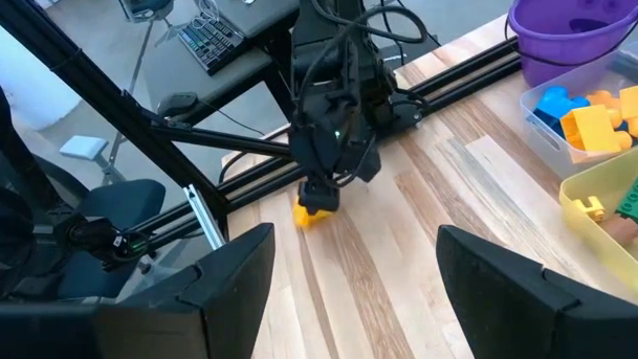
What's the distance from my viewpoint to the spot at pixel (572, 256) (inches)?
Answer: 16 inches
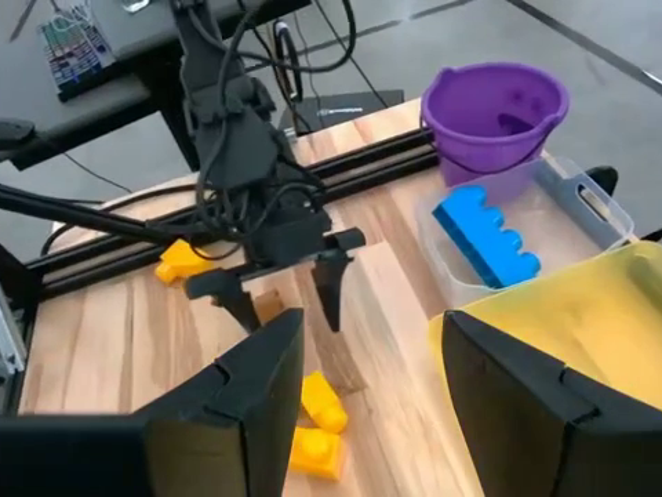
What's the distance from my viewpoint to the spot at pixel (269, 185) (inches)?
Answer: 15 inches
